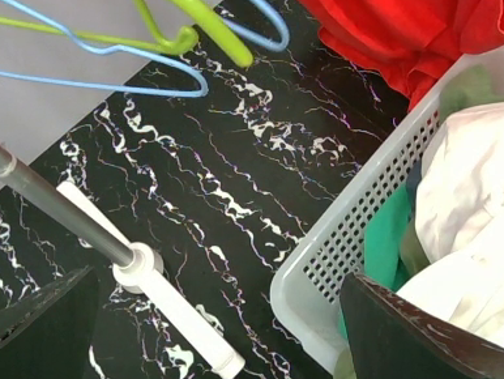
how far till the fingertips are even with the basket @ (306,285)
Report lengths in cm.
About 18.1 centimeters
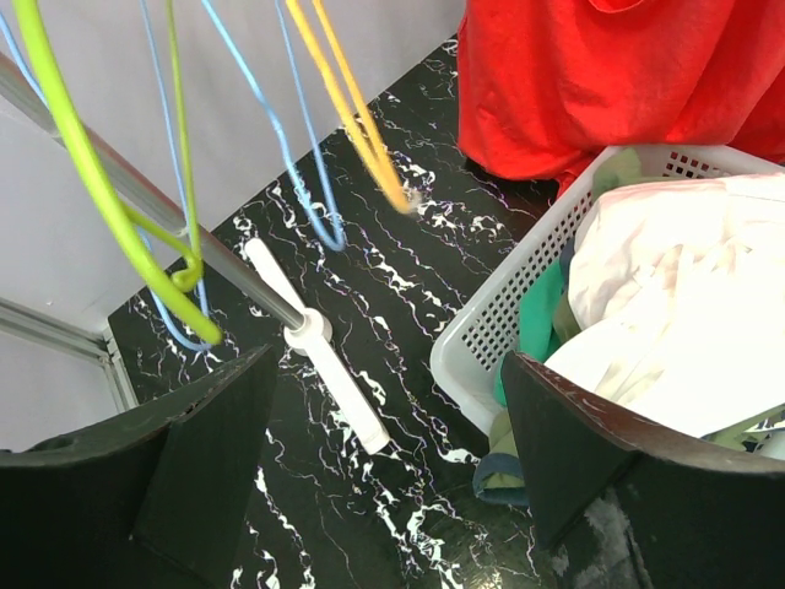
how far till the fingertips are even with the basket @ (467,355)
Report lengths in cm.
About 18.9 centimeters
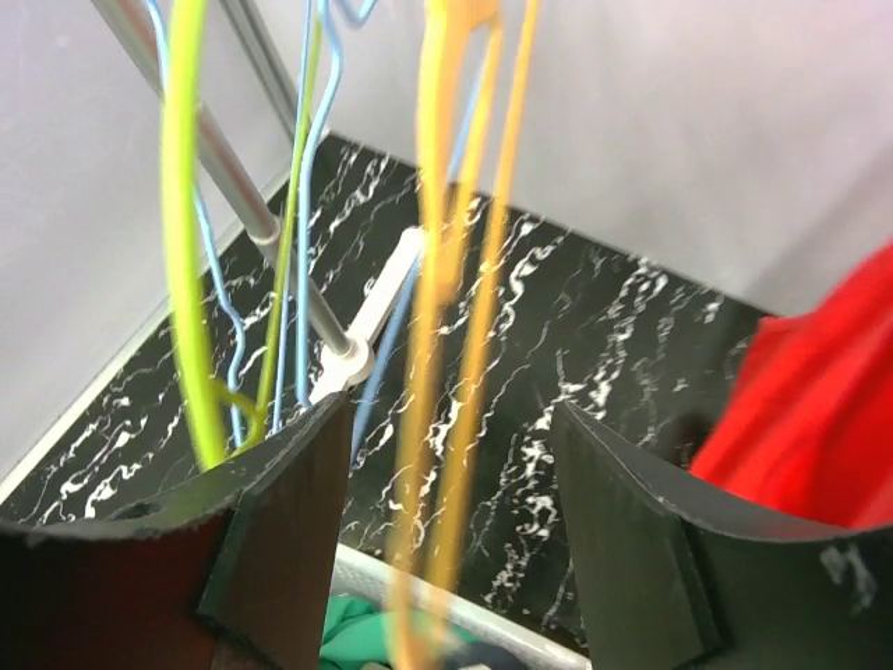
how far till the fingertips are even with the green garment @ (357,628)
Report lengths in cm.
About 3.0 centimeters
